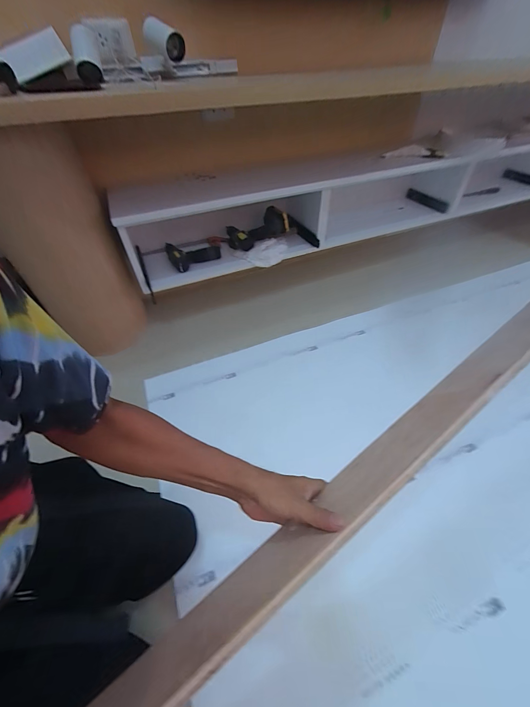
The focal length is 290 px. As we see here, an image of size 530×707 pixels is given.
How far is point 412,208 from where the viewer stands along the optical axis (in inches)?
53.78

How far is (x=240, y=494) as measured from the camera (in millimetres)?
368

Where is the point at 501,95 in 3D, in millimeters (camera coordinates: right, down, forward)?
(945, -1030, 1138)

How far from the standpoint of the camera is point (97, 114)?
1.857ft

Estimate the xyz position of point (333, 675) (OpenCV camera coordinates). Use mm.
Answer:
(123, 582, 516)

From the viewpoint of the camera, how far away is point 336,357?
104.6cm

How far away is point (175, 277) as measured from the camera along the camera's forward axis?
3.304 feet

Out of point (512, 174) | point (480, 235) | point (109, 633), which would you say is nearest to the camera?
point (109, 633)

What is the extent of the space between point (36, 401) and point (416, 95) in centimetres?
136.3

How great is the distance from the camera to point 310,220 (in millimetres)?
1186

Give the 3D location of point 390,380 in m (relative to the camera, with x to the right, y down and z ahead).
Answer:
(0.447, 0.097, 1.016)

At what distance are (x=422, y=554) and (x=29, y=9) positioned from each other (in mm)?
1480

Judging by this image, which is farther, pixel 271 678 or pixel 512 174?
pixel 512 174

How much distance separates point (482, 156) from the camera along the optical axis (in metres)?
1.122

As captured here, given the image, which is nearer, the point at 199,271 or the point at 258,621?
the point at 258,621

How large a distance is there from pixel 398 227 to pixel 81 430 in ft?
4.664

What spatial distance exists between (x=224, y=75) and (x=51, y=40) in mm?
435

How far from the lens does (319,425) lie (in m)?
0.994

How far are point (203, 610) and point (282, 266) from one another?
1275mm

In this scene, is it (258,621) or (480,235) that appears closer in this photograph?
(258,621)

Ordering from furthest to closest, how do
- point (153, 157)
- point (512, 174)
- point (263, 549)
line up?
point (512, 174) → point (153, 157) → point (263, 549)

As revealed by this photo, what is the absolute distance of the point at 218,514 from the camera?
67.4 cm

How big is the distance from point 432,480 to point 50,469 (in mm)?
858
